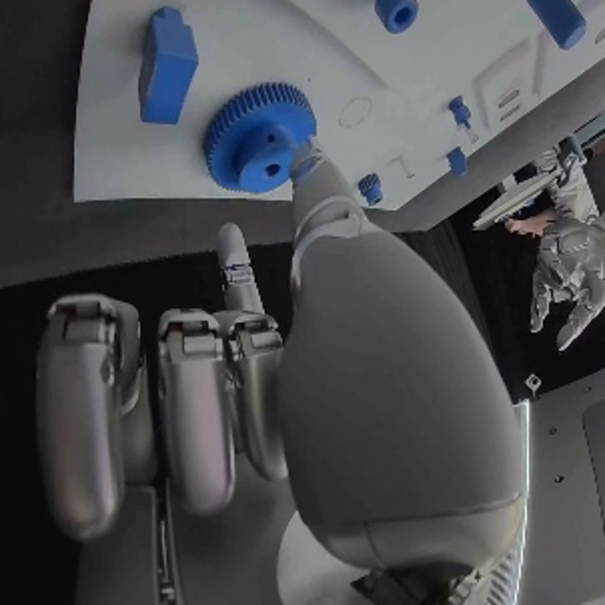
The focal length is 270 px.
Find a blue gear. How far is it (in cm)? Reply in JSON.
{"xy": [251, 143], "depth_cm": 11.4}
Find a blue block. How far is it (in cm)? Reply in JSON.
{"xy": [169, 65], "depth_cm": 5.8}
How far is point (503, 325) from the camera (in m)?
2.320
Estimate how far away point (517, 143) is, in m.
0.338
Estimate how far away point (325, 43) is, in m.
0.099
